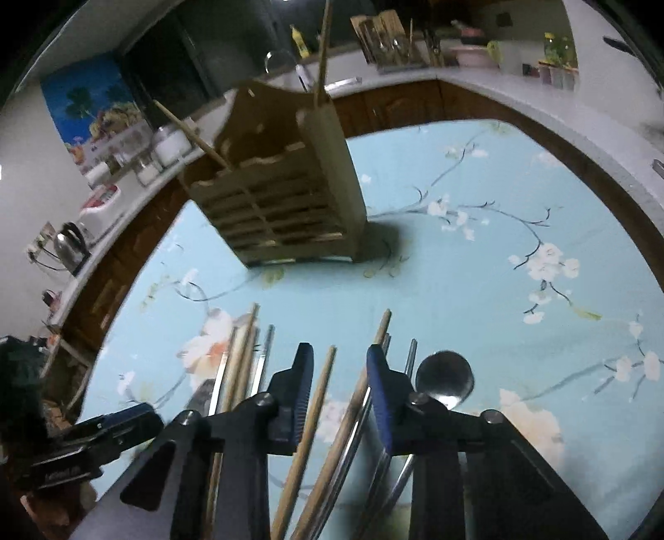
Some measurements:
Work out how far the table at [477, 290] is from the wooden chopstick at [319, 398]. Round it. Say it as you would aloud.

Five inches

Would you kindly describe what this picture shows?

A black two-fingered gripper is over a light blue, flower-patterned table with chopsticks and other utensils and a brown slatted holder, in a kitchen with a curved white counter.

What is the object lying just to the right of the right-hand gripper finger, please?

It is a metal spoon or ladle with a dark-looking rounded bowl.

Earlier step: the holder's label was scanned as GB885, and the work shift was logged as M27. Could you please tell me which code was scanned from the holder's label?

GB885

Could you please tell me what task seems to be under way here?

It looks like utensils are being sorted or placed into a holder on the table.

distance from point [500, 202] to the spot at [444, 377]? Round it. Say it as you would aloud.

Eight inches

